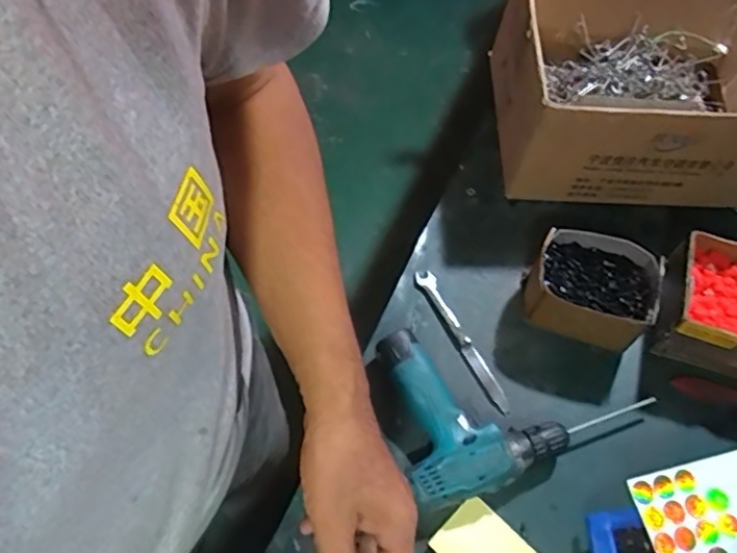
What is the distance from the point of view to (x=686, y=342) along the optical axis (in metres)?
0.727

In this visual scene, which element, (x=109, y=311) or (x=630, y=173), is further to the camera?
(x=630, y=173)

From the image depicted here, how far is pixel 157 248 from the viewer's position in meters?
0.237

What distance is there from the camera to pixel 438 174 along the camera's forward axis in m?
1.810

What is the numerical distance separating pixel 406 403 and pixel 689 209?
522mm

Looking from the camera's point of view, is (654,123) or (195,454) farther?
(654,123)

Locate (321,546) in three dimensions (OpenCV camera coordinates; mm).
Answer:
(-29, 176, 415)

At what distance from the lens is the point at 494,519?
0.664 meters

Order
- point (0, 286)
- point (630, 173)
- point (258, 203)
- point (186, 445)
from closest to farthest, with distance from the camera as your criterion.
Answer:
point (0, 286) → point (186, 445) → point (258, 203) → point (630, 173)

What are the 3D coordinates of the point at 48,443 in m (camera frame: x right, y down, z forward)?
(-0.111, 0.058, 0.231)

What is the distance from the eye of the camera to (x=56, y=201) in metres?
0.197

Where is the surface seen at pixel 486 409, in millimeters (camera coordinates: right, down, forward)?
(142, 157, 726)

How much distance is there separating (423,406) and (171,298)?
0.471 m

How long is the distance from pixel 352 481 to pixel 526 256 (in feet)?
1.664

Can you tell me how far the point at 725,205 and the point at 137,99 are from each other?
87.0 centimetres

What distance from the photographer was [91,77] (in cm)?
20.4

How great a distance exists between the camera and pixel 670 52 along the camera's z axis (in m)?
0.888

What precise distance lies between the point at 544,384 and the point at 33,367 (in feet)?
2.052

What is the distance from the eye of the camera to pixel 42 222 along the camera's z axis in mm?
194

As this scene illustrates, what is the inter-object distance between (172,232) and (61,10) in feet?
0.271

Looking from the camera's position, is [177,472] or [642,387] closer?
[177,472]

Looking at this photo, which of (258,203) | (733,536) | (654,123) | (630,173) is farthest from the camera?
(630,173)

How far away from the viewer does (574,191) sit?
840 mm
